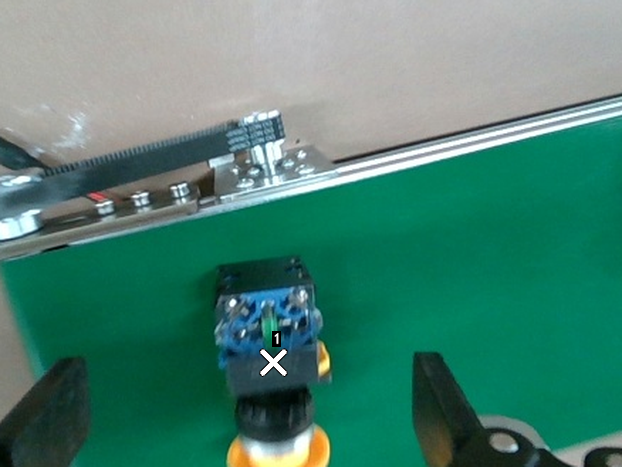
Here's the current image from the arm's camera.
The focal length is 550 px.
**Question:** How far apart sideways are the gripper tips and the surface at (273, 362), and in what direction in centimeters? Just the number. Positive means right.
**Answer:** +0.5

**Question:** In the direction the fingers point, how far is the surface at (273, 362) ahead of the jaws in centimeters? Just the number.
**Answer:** 2.0

